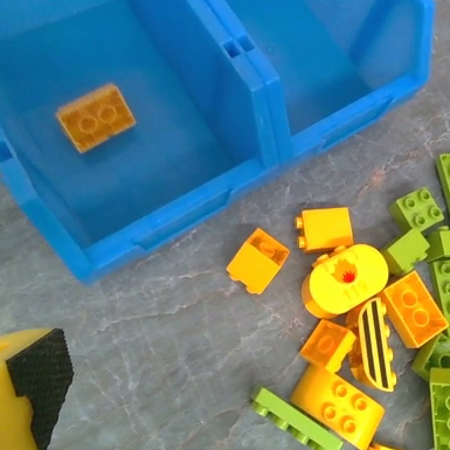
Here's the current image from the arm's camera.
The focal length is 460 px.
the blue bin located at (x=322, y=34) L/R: right
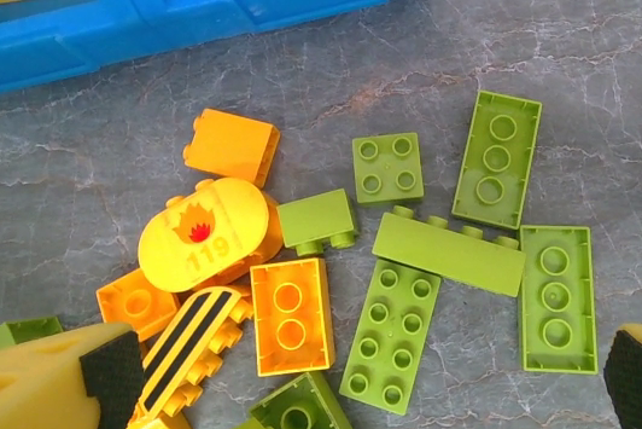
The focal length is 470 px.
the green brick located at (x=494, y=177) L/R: right
